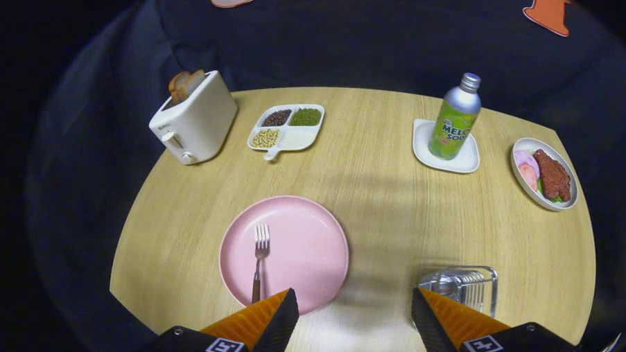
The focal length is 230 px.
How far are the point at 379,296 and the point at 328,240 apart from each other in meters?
0.117

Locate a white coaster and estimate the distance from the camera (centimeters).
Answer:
(422, 145), 39.3 centimeters

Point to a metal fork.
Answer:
[259, 253]

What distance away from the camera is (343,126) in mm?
472

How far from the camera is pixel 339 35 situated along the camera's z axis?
20.16 inches

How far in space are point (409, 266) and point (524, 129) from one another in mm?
504

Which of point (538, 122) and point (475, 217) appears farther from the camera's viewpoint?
point (538, 122)

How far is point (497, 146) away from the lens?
1.189 ft

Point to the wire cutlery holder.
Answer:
(471,284)

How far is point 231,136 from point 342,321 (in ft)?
1.611

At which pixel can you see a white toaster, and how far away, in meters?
(193, 126), 0.399 meters

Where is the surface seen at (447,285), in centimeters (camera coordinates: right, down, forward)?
(17.1, 16.1, 22.4)

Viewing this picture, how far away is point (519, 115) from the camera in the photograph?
459mm

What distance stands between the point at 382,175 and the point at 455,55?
0.445 meters

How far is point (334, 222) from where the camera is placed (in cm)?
31.1

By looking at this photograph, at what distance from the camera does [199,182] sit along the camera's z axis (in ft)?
1.472

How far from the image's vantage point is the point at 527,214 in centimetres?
26.1

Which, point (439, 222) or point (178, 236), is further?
point (178, 236)

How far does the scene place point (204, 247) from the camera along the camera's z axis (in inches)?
13.75

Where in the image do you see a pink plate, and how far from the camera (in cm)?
(301, 235), 32.7 cm

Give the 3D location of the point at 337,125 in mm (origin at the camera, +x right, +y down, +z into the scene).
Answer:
(49, -125, 476)

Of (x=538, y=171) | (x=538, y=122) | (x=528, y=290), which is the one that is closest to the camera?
(x=528, y=290)

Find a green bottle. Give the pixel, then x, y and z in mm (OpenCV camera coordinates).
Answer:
(455,118), at (203, -106, 277)
